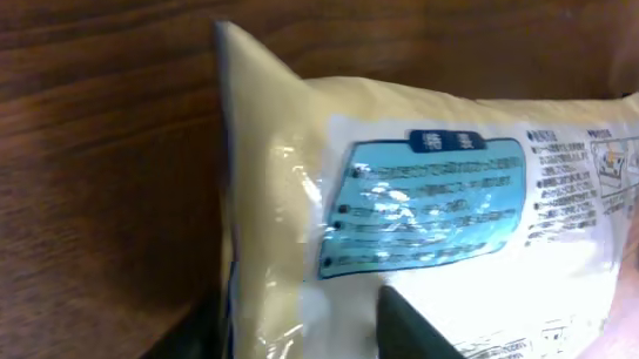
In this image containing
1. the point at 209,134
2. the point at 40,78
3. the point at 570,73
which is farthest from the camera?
the point at 570,73

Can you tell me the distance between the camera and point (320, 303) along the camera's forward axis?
83 mm

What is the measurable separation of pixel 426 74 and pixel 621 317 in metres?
0.28

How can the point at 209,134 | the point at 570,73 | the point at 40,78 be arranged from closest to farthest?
the point at 40,78
the point at 209,134
the point at 570,73

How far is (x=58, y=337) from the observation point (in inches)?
3.24

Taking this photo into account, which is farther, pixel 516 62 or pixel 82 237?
pixel 516 62

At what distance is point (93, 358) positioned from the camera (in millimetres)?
88

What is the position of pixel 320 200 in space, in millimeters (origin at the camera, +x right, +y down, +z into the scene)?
(0, 4, 80)

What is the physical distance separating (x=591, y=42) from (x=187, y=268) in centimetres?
20.0

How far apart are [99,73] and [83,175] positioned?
22 mm

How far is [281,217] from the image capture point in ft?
0.26

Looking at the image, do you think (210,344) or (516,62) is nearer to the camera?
(210,344)

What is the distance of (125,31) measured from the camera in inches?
3.02

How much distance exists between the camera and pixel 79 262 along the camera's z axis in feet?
0.27

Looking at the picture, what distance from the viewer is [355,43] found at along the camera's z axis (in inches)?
4.27

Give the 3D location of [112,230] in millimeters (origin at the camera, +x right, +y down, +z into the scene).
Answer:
(-47, 11, 84)

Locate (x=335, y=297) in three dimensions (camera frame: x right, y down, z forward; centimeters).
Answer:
(0.3, 2.6, 8.5)

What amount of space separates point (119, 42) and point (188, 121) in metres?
0.02

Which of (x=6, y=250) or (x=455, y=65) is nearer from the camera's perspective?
(x=6, y=250)

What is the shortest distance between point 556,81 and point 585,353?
0.20m

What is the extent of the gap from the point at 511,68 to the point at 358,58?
0.08 metres

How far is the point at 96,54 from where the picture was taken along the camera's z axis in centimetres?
7.5

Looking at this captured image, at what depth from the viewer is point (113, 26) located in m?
0.07
